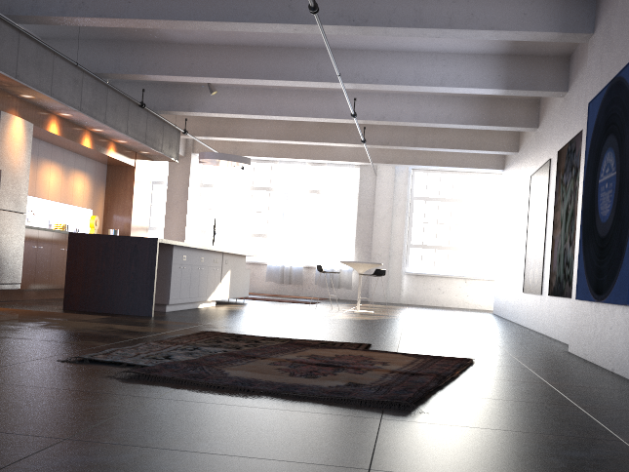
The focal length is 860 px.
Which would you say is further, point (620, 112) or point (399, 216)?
point (399, 216)

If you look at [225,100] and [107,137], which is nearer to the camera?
[107,137]

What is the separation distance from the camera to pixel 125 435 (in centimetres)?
324

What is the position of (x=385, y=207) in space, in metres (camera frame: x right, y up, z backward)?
(1.95, 0.79, -23.80)

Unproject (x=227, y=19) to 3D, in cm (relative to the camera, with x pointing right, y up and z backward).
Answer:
(-100, 248, -994)

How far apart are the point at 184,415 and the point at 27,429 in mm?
745

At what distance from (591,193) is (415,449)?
6.14m

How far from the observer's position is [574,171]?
36.9ft

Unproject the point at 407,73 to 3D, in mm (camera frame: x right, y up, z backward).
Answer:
(1334, 2345, -12573)

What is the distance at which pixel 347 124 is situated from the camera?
18.5 meters

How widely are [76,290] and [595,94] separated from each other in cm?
641

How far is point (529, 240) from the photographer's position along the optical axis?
15.3m

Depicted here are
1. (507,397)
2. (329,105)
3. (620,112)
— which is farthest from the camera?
(329,105)

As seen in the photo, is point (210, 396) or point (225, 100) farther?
point (225, 100)

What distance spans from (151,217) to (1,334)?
1816 cm

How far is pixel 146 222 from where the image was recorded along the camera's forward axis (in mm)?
17144

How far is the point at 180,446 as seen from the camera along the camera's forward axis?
3127 millimetres

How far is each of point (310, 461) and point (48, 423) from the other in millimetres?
1088

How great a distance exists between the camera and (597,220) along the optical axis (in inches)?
335

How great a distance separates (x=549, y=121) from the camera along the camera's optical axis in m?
13.9

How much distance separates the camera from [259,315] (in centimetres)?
1249

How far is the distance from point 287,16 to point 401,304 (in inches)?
550

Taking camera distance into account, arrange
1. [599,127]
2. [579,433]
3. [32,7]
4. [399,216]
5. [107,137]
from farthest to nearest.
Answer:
[399,216], [107,137], [32,7], [599,127], [579,433]
